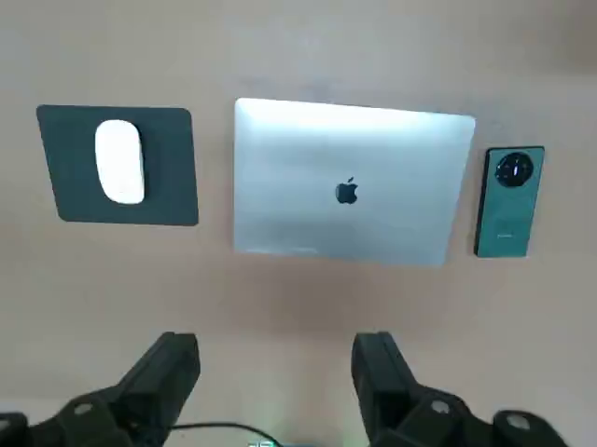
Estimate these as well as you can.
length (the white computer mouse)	11.2 centimetres.
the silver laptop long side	30.4 centimetres.
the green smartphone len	15.6 centimetres.
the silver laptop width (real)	20.9 centimetres.
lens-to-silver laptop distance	48.9 centimetres.
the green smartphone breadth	7.5 centimetres.
